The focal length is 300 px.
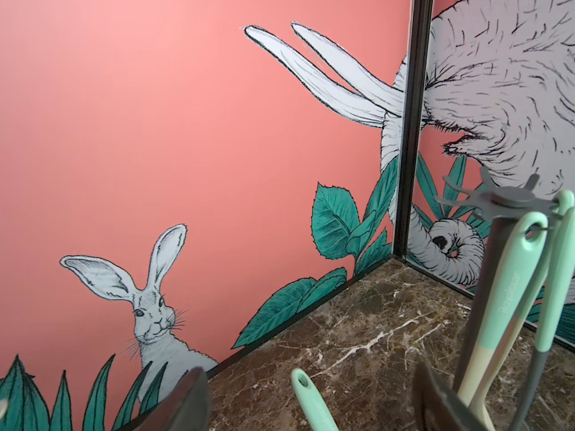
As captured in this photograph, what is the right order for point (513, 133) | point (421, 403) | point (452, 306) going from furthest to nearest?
point (452, 306)
point (513, 133)
point (421, 403)

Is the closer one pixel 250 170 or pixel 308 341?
pixel 250 170

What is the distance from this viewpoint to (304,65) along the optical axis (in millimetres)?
564

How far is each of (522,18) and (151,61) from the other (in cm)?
64.8

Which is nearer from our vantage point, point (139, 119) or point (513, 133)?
point (139, 119)

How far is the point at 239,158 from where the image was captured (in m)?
0.540

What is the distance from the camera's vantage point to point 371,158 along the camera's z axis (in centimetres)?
74.1

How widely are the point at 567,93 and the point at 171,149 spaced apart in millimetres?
688

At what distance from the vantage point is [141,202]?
465 mm

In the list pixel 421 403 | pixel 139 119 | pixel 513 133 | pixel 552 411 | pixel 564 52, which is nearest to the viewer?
pixel 421 403

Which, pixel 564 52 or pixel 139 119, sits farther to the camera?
pixel 564 52

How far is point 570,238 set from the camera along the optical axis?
17.8 cm

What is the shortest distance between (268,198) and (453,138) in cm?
47.0

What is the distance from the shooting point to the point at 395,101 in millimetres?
733

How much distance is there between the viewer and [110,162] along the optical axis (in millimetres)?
427

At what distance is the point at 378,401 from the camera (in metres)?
0.508

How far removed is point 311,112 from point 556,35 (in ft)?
1.480

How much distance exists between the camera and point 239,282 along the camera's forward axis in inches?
24.11

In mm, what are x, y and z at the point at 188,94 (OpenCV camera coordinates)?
(-147, -169, 461)

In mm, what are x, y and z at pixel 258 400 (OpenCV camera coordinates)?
(-48, 297, 533)

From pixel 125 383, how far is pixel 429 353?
54.7 cm

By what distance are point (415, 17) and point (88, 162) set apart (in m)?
0.711

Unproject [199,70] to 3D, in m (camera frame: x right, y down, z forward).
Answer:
(-0.130, -0.204, 0.462)
